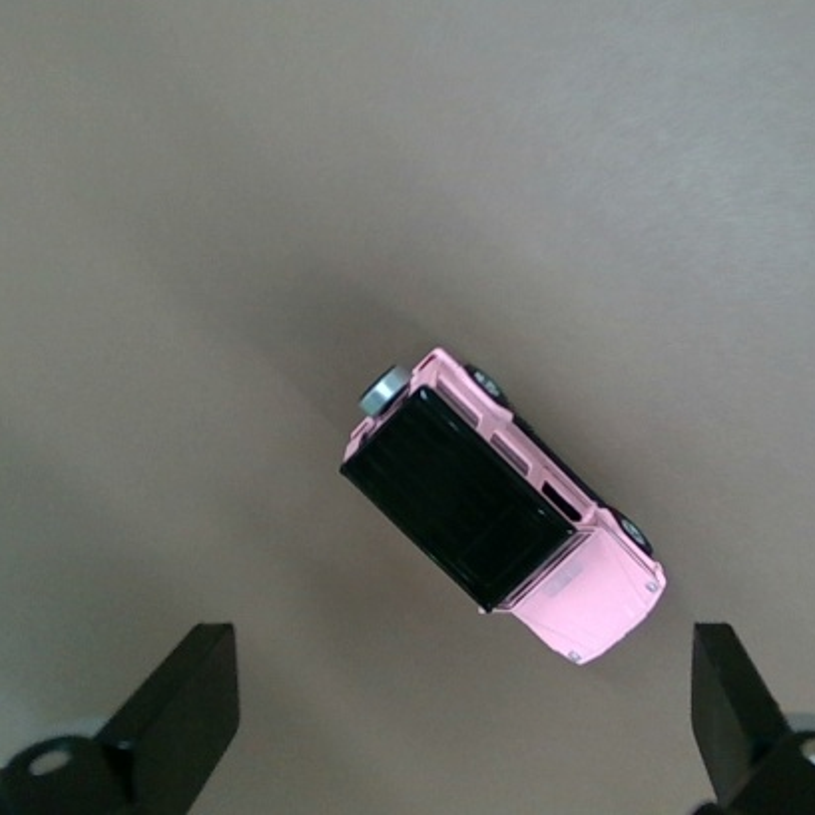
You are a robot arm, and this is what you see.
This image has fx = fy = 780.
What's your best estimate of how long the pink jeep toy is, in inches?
Probably 5.0 inches.

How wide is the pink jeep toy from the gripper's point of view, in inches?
About 2.3 inches across.

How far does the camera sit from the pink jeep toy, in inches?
Maybe 9.9 inches.

